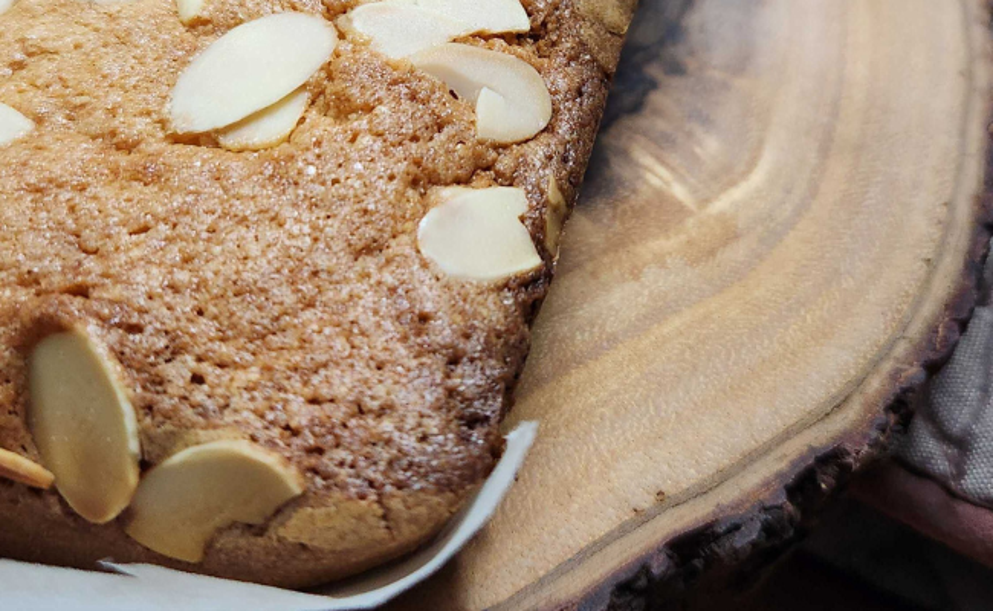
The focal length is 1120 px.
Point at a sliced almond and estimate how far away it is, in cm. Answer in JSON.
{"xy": [83, 423], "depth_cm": 12.2}
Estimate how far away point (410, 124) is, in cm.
13.5
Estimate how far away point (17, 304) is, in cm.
12.5
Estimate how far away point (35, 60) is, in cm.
14.2
